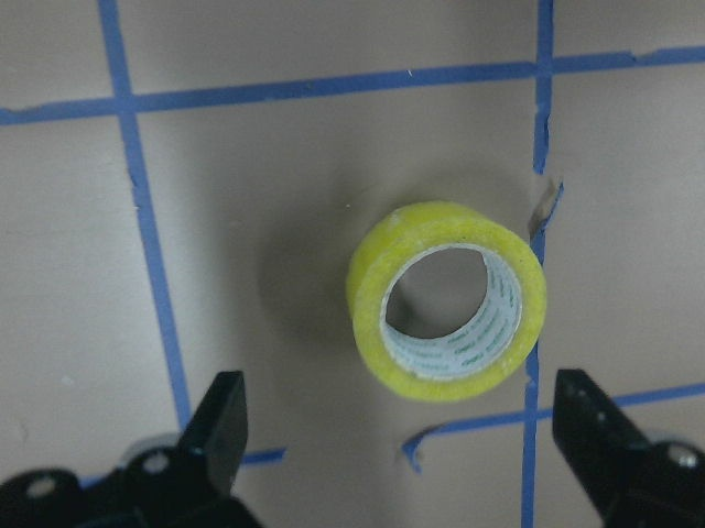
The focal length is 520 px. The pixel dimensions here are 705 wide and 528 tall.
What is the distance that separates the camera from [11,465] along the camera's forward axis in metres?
0.337

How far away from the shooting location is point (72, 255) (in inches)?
11.90

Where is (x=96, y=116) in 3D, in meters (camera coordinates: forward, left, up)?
(0.282, 0.145, 0.080)

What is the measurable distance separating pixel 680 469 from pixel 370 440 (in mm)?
288

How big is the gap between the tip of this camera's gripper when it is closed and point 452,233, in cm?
13.0

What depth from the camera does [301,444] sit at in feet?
1.177

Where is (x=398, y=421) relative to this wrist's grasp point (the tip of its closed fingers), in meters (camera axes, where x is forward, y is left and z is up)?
(0.203, -0.014, -0.074)

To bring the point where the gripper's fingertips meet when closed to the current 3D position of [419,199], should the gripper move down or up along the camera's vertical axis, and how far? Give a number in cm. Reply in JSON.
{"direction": "up", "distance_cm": 7.7}

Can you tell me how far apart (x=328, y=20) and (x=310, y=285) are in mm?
154

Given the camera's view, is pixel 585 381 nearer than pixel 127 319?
Yes

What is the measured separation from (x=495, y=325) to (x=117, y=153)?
0.794ft

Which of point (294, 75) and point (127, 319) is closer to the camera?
point (294, 75)

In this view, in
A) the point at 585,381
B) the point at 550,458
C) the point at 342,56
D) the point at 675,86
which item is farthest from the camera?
the point at 550,458

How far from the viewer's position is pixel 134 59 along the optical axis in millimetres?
276

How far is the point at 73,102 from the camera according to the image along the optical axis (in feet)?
0.914

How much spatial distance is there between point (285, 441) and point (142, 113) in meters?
0.229

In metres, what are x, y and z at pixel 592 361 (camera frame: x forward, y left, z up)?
(0.365, -0.163, -0.071)

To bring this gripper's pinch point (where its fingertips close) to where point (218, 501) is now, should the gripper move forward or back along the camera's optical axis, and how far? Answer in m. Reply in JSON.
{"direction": "back", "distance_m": 0.076}

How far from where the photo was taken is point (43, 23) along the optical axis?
0.873 feet

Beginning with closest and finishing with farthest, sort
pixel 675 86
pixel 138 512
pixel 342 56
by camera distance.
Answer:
1. pixel 138 512
2. pixel 342 56
3. pixel 675 86

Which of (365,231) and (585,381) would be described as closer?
(585,381)

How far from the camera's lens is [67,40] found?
270 millimetres

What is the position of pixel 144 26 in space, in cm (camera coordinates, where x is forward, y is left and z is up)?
(27.2, 11.5, 12.5)

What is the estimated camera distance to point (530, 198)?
324mm

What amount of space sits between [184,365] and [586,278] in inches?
10.66

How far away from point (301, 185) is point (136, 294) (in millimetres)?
121

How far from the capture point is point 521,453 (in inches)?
15.05
